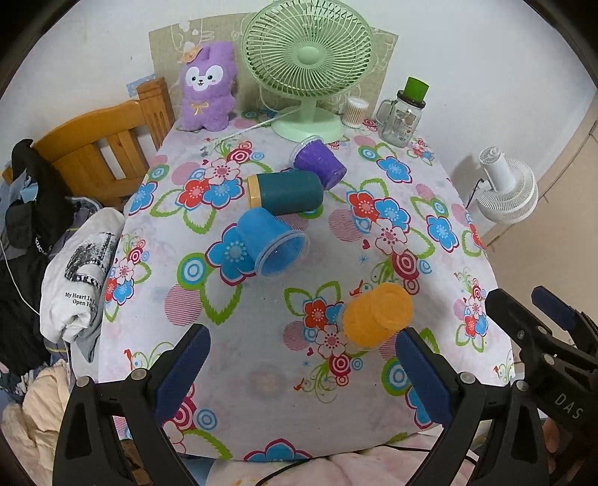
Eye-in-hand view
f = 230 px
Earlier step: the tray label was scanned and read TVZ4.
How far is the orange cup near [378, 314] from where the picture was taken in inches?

about 8.6 in

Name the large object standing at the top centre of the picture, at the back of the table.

It is a light green electric fan.

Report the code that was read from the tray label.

The tray label read TVZ4.

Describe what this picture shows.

Black gripper arms reach toward a table with a flowered cloth, holding several colourful cups, a fan, a purple plush toy and a lidded jar, with a wooden chair and clothes to the left.

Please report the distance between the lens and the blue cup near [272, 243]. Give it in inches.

about 9.9 in

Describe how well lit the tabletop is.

The tabletop is evenly and brightly lit, with its printed pattern easy to see.

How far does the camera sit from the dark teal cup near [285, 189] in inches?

about 12.5 in

